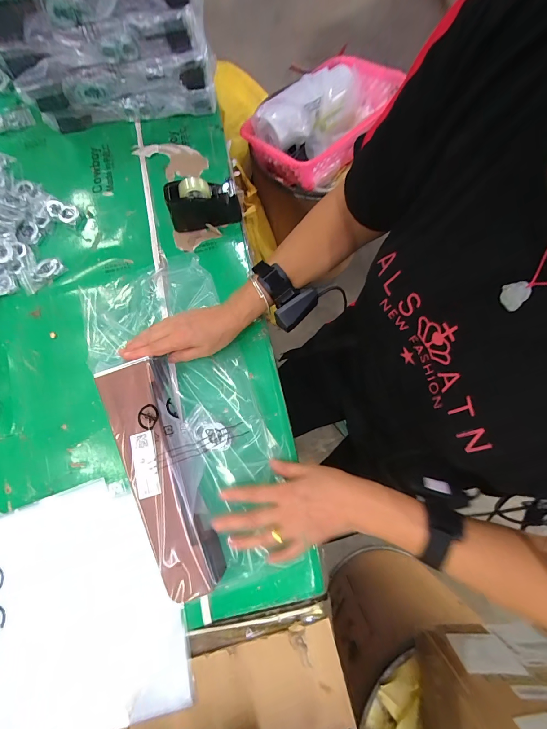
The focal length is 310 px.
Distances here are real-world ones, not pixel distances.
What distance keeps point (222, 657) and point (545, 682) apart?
40.2 centimetres

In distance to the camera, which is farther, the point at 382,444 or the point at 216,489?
the point at 382,444

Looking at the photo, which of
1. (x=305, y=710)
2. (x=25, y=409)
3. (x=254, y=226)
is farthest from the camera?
(x=254, y=226)

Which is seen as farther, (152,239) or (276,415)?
(152,239)

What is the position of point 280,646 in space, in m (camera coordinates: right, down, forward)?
(0.008, 0.343, 0.375)

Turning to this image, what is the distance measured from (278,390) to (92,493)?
0.294m

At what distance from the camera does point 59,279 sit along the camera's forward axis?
497 millimetres

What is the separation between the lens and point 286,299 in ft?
1.451

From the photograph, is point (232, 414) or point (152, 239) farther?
point (152, 239)

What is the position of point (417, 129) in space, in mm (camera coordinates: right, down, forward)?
(137, -224, 293)

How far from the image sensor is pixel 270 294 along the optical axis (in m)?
0.436

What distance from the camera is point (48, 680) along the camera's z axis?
1.211ft

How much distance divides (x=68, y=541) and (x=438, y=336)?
514 mm

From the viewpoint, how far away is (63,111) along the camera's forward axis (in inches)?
20.73

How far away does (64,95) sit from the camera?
50.2cm

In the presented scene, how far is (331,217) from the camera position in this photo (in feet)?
1.284

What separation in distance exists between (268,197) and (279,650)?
91.4cm

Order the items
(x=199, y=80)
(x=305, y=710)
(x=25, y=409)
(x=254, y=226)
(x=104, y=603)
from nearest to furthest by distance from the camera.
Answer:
(x=305, y=710) → (x=104, y=603) → (x=25, y=409) → (x=199, y=80) → (x=254, y=226)

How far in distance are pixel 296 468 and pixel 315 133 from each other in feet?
2.335

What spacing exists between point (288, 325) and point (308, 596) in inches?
13.97

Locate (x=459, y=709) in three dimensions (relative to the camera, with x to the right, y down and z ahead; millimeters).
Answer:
(238, 442, 395)

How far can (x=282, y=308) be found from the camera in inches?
17.09

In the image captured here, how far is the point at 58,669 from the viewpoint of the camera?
373 mm
